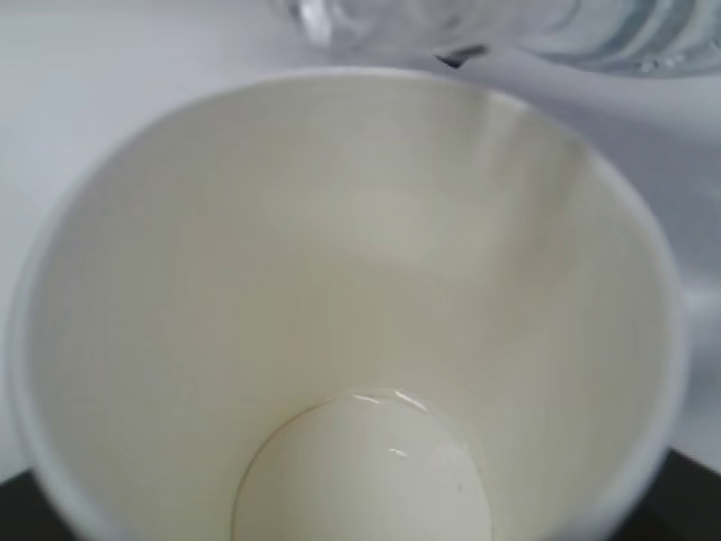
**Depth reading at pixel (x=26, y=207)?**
around 0.212 meters

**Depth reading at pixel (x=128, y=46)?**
around 0.296 meters

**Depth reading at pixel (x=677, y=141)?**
around 0.251 meters

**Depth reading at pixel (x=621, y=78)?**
around 0.289 meters

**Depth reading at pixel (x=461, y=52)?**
around 0.304 meters

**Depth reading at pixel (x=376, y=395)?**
around 0.154 meters

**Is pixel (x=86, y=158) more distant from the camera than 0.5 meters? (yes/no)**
no

